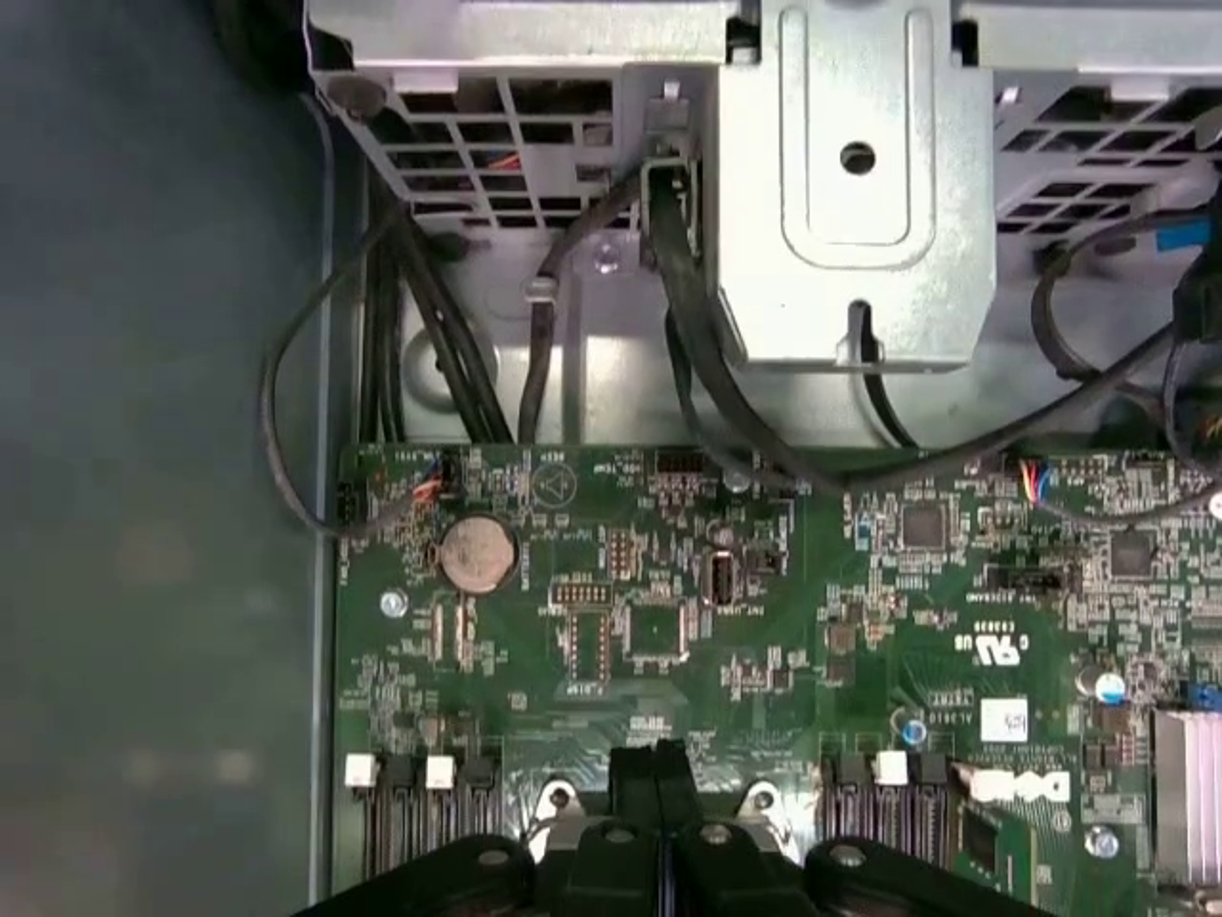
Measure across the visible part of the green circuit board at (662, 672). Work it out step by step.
Physical size ≈ 23.3 cm
Endpoints: (337, 661), (1181, 692)
Apparent size = √((1181 − 337)² + (692 − 661)²) = 845 px
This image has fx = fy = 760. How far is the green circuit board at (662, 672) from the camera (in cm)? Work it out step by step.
Depth = focal length × physical size / apparent size = 760 × 23.3 / 845 = 21.0 cm
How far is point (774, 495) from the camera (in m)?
0.210
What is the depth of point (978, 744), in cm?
20.7
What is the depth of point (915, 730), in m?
0.200
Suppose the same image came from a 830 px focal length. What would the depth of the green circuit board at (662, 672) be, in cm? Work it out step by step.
Depth = focal length × physical size / apparent size = 830 × 23.3 / 845 = 22.9 cm
